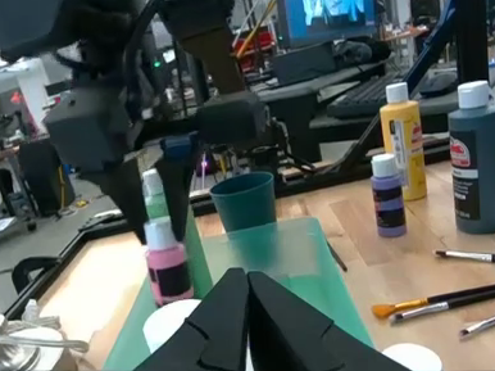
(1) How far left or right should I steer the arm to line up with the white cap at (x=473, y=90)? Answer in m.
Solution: right 0.269
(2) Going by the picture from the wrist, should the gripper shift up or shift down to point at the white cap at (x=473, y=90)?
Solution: up
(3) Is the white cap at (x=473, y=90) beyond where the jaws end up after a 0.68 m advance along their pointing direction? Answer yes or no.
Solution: No
